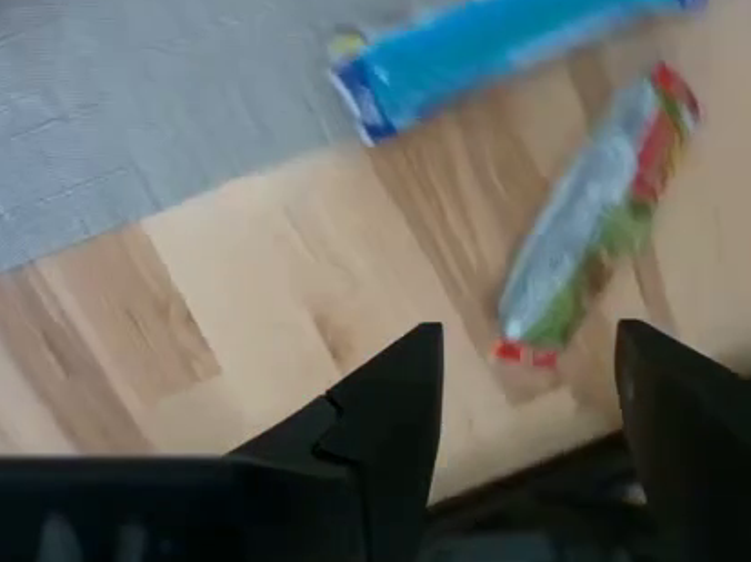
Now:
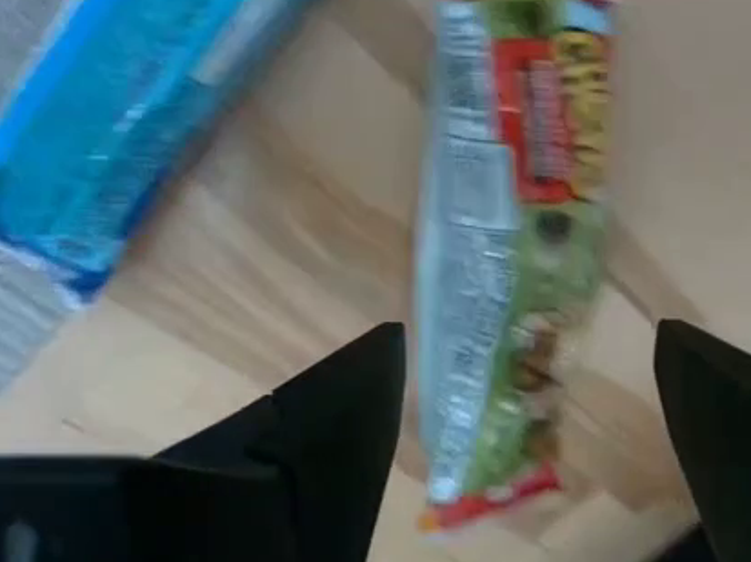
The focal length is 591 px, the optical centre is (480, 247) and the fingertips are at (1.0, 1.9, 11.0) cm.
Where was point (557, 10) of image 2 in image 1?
[684, 111]
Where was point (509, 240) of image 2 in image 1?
[611, 208]
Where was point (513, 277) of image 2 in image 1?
[602, 230]
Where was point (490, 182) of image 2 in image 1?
[618, 174]
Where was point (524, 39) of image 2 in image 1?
[665, 118]
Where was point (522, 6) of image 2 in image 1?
[672, 104]
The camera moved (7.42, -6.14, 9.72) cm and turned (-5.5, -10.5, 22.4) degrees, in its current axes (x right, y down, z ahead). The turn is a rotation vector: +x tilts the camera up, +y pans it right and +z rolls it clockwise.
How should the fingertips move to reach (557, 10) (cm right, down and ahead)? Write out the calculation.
In image 1: (684, 111)
Lens distortion: small
Corrected for the turn = (684, 111) rotated by (5.5, 10.5, -22.4) degrees = (732, -61)
Shift in x = 732 - 557 = 175 px
Pixels from centre = 732 - 480 = 252 px
Depth = (focal length × move right - pixels from centre × move ahead) / shift = (591 × 7.42 - 252 × 9.72) / 175 = (4385.22 - 2449.44) / 175 = 1935.78 / 175 = 11.1 cm
Right of the camera = (x - centre x) × depth / focal length = (557 - 480) × 11.1 / 591 = 1.4 cm
Down from the camera = (y - centre y) × depth / focal length = (10 - 247) × 11.1 / 591 = -4.5 cm
Offset = (right, down, depth) - fingertips = (1.4, -4.5, 11.1) - (1.0, 1.9, 11.0) = (0.4, -6.4, 0.1) cm
Between the fingers? no
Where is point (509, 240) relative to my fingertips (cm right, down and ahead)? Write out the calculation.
In image 1: (611, 208)
Lens distortion: small
Corrected for the turn = (611, 208) rotated by (5.5, 10.5, -22.4) degrees = (692, 75)
Shift in x = 692 - 509 = 183 px
Pixels from centre = 692 - 480 = 212 px
Depth = (focal length × move right - pixels from centre × move ahead) / shift = (591 × 7.42 - 212 × 9.72) / 183 = (4385.22 - 2060.64) / 183 = 2324.58 / 183 = 12.7 cm
Right of the camera = (x - centre x) × depth / focal length = (509 - 480) × 12.7 / 591 = 0.6 cm
Down from the camera = (y - centre y) × depth / focal length = (240 - 247) × 12.7 / 591 = -0.2 cm
Offset = (right, down, depth) - fingertips = (0.6, -0.2, 12.7) - (1.0, 1.9, 11.0) = (-0.4, -2.1, 1.7) cm
Between the fingers? no
